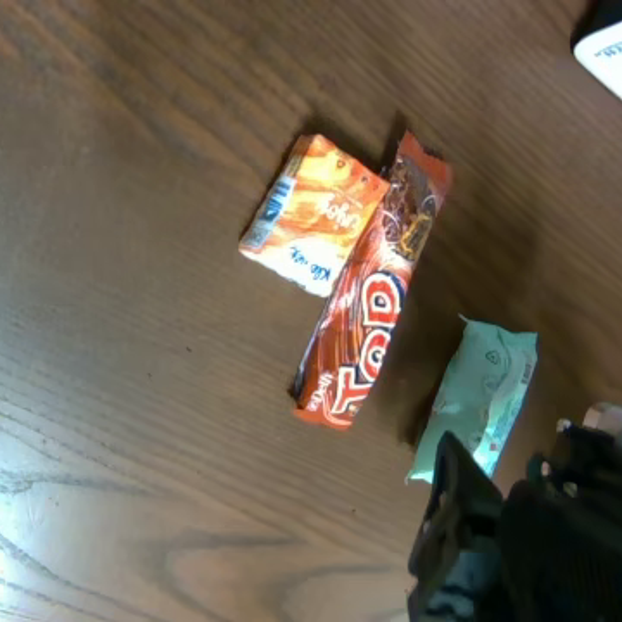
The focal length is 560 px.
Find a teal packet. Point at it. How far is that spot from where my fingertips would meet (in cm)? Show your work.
Where the fingertips would meet: at (223, 511), depth ≈ 9.5 cm
Teal packet: at (488, 377), depth ≈ 36.5 cm
Ahead = object depth − fingertip depth = 36.5 − 9.5 = 27.0 cm
Right of the fingertips ≈ 17.0 cm
Down from the fingertips ≈ 0.9 cm
Straight-line distance = √(ahead² + right² + down²) = √(27.0² + 17.0² + 0.9²) = 31.9 cm
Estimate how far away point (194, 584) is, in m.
0.36
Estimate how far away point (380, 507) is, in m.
0.40
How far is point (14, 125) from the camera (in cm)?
26.8
